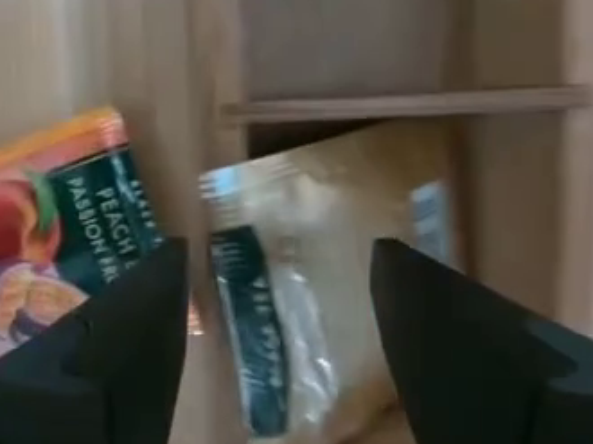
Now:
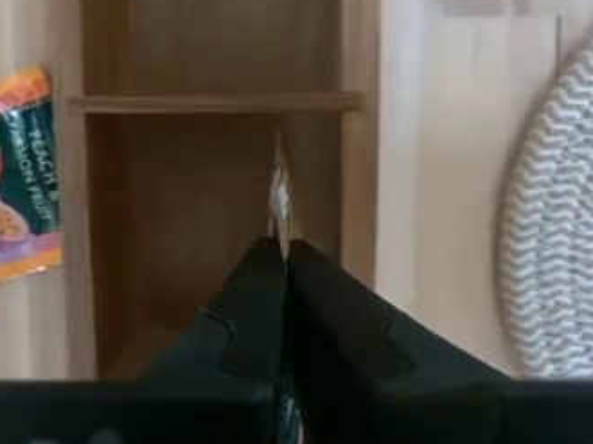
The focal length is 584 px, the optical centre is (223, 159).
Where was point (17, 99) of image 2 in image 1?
[81, 148]
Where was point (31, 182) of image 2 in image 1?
[102, 253]
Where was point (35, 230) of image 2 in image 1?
hidden
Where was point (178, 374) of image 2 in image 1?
on the gripper
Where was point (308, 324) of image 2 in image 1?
on the gripper
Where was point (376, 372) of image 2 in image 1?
on the gripper
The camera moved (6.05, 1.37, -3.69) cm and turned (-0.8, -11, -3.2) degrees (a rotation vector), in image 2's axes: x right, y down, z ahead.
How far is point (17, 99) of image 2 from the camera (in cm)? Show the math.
In image 1: (81, 148)
Lens distortion: small
Corrected for the turn = (81, 148) rotated by (0.8, 11, 3.2) degrees = (197, 136)
Parallax in x = 197 - 17 = 180 px
Pixels from centre = 197 - 223 = -26 px
Depth = (focal length · move right - pixels from centre · move ahead) / parallax = (584 · 6.05 - (-26) · (-3.69)) / 180 = (3533.2 - 95.94) / 180 = 3437.26 / 180 = 19.1 cm
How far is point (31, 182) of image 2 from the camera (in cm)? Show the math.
In image 1: (102, 253)
Lens distortion: small
Corrected for the turn = (102, 253) rotated by (0.8, 11, 3.2) degrees = (211, 239)
Parallax in x = 211 - 31 = 180 px
Pixels from centre = 211 - 223 = -12 px
Depth = (focal length · move right - pixels from centre · move ahead) / parallax = (584 · 6.05 - (-12) · (-3.69)) / 180 = (3533.2 - 44.28) / 180 = 3488.92 / 180 = 19.4 cm
